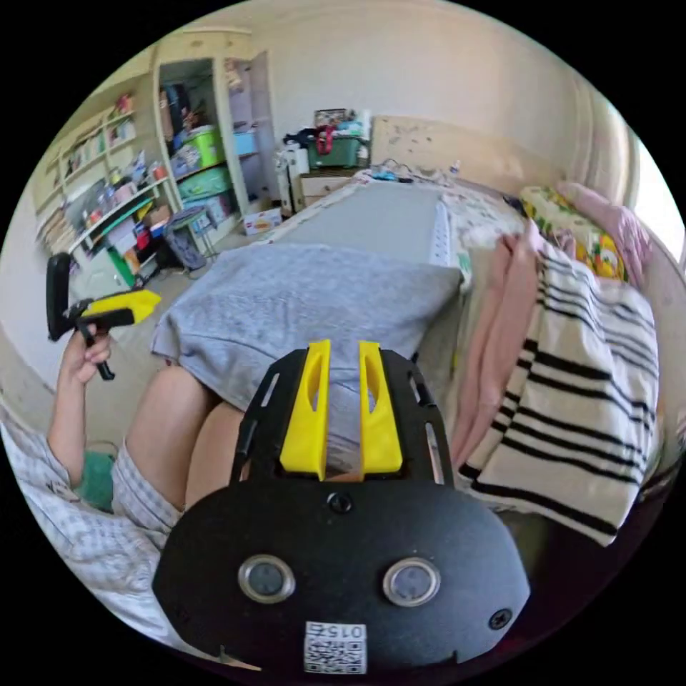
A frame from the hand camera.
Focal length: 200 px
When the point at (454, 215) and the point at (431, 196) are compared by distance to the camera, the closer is the point at (454, 215).
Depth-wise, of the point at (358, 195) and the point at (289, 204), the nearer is the point at (358, 195).
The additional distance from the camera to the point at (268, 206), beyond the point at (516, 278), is 2.95 m.
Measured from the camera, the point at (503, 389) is 0.26 m away.
